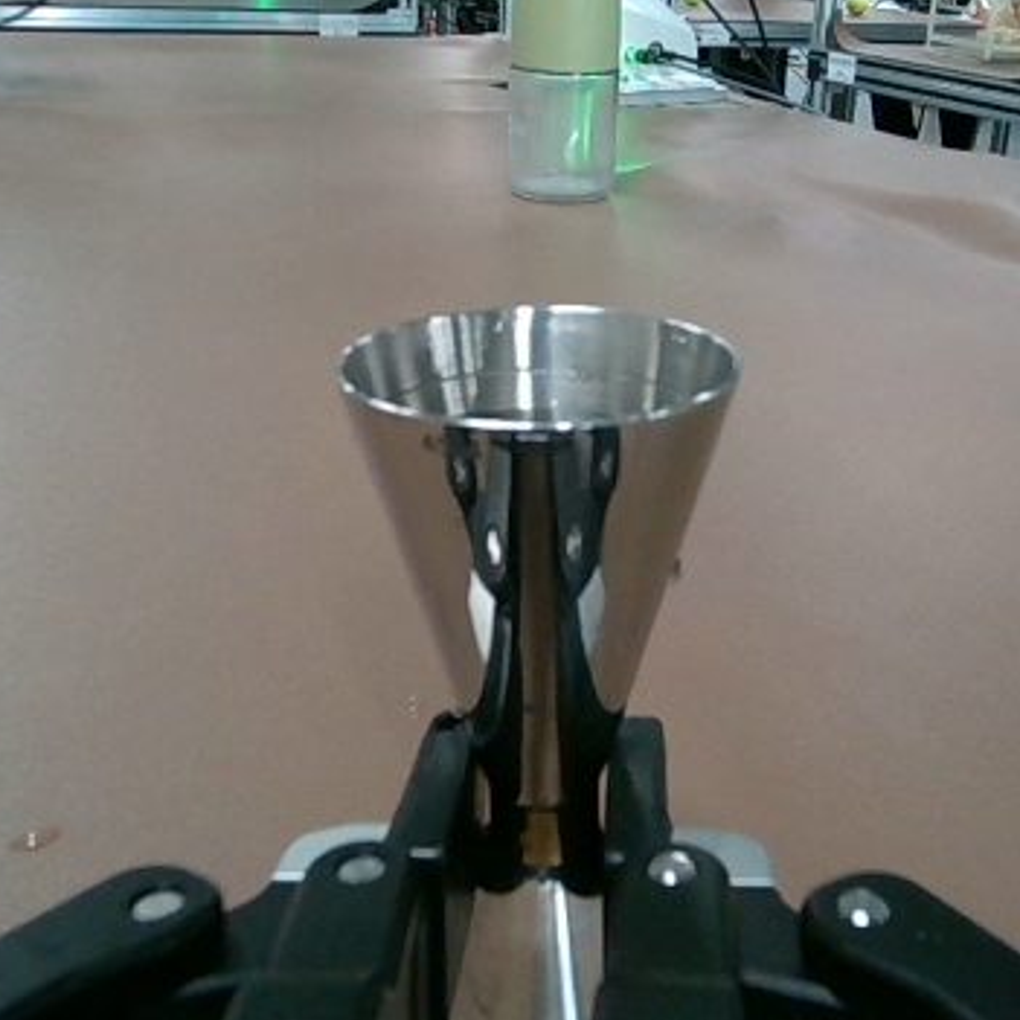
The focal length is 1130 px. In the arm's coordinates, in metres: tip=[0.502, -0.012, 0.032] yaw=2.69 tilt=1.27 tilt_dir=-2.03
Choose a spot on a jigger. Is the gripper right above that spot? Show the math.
Jigger: pixel (541, 492)
Where the gripper would land: (543, 995)
Error right in the picture ~ 0.001 m
Error up in the picture ~ -0.022 m (as if seen from straight overhead; perspective puts the point's pixel above the landing spot)
Picture right, in the arm's axes = (cos(yaw), sin(yaw)) = (cos(2.69), sin(2.69)) = (-0.900, 0.436)
Picture up, in the arm's axes = (-sin(yaw), cos(yaw)) = (-0.436, -0.900)
Move = error right * picture right + error up * picture up = 0.001 * (-0.900, 0.436) + (-0.022) * (-0.436, -0.900) = (0.009, 0.020) m
Goal = tip + move = (0.502, -0.012) + (0.009, 0.020) = (0.511, 0.008) m
Length of the move = sqrt(0.009**2 + 0.020**2) = 0.022 m
Lined up (within 0.02 m)? 0.022 >= 0.02, so no
